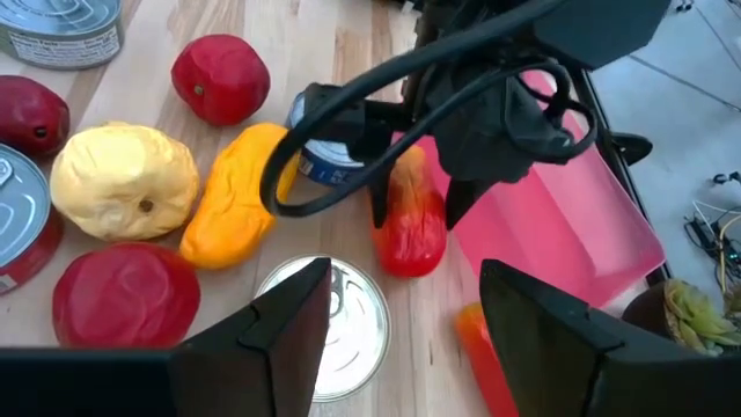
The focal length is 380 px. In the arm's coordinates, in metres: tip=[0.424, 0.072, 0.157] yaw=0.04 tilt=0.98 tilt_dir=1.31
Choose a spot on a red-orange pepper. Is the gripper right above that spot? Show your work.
Red-orange pepper: at (471, 329)
Where the gripper would land: (283, 367)
Offset right in the image ≈ 0.130 m
Offset up in the image ≈ 0.030 m
Image right, in the arm's axes = (cos(yaw), sin(yaw)) = (cos(0.04), sin(0.04)) = (0.999, 0.040)
Image up, in the arm's axes = (-sin(yaw), cos(yaw)) = (-0.040, 0.999)
Move = offset right × image right + offset up × image up = 0.130 × (0.999, 0.040) + 0.030 × (-0.040, 0.999) = (0.129, 0.035) m
Target = tip + move = (0.424, 0.072) + (0.129, 0.035) = (0.553, 0.107) m
Length of the move = √(0.129² + 0.035²) = 0.134 m
Lined up (within 0.02 m)? 0.134 ≥ 0.02, so no
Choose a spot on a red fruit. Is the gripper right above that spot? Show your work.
Red fruit: at (220, 74)
Where the gripper would land: (283, 367)
Offset right in the image ≈ -0.078 m
Offset up in the image ≈ 0.175 m
Image right, in the arm's axes = (cos(yaw), sin(yaw)) = (cos(0.04), sin(0.04)) = (0.999, 0.040)
Image up, in the arm's axes = (-sin(yaw), cos(yaw)) = (-0.040, 0.999)
Move = offset right × image right + offset up × image up = -0.078 × (0.999, 0.040) + 0.175 × (-0.040, 0.999) = (-0.085, 0.172) m
Target = tip + move = (0.424, 0.072) + (-0.085, 0.172) = (0.339, 0.244) m
Length of the move = √((-0.085)² + 0.172²) = 0.192 m
Lined up (within 0.02 m)? 0.192 ≥ 0.02, so no
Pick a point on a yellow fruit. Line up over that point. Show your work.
Yellow fruit: at (124, 172)
Where the gripper would land: (283, 367)
Offset right in the image ≈ -0.107 m
Offset up in the image ≈ 0.076 m
Image right, in the arm's axes = (cos(yaw), sin(yaw)) = (cos(0.04), sin(0.04)) = (0.999, 0.040)
Image up, in the arm's axes = (-sin(yaw), cos(yaw)) = (-0.040, 0.999)
Move = offset right × image right + offset up × image up = -0.107 × (0.999, 0.040) + 0.076 × (-0.040, 0.999) = (-0.110, 0.072) m
Target = tip + move = (0.424, 0.072) + (-0.110, 0.072) = (0.314, 0.144) m
Length of the move = √((-0.110)² + 0.072²) = 0.131 m
Lined up to begin with (within 0.02 m)? 0.131 ≥ 0.02, so no
